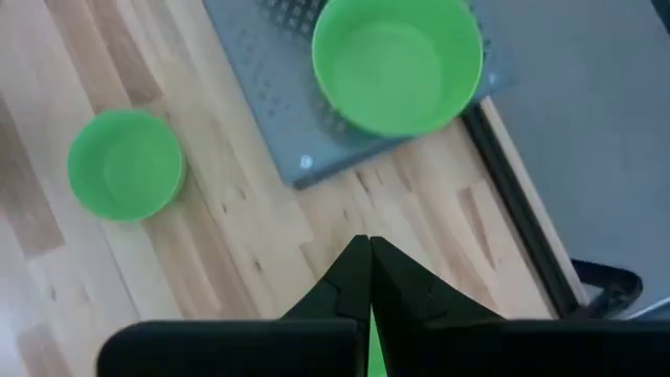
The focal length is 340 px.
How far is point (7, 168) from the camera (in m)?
0.391
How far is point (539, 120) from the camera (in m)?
1.331
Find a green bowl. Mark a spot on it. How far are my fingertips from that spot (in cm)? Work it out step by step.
Where the fingertips would meet: at (370, 250), depth ≈ 10.9 cm
Green bowl: at (127, 163), depth ≈ 39.5 cm
Ahead = object depth - fingertip depth = 39.5 - 10.9 = 28.6 cm
Right of the fingertips ≈ -25.7 cm
Down from the fingertips ≈ -5.2 cm
Distance = √(ahead² + right² + down²) = √(28.6² + (-25.7)² + (-5.2)²) = 38.8 cm
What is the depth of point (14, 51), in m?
0.402
